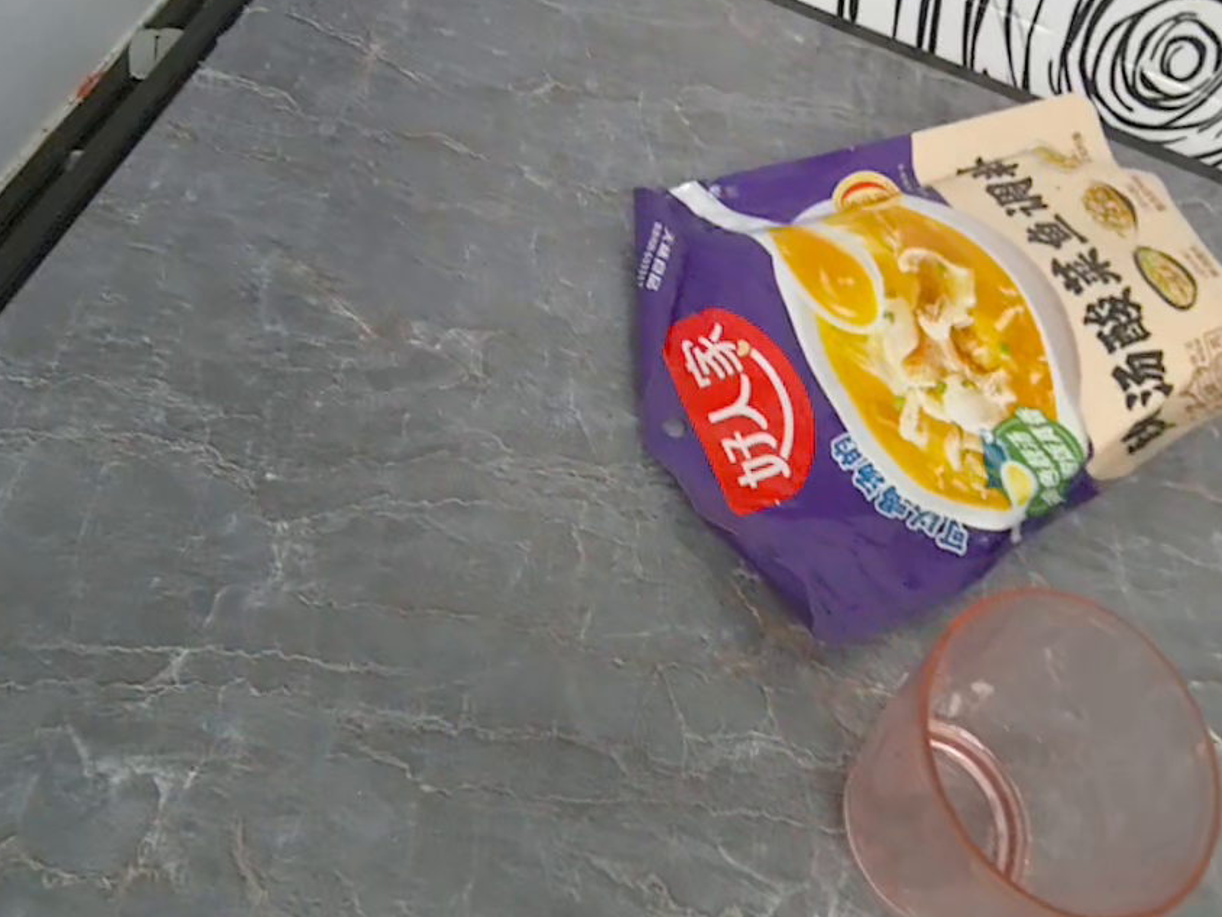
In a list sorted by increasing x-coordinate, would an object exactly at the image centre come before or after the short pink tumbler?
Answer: Before.
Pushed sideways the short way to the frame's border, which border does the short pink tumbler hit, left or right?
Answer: Right.
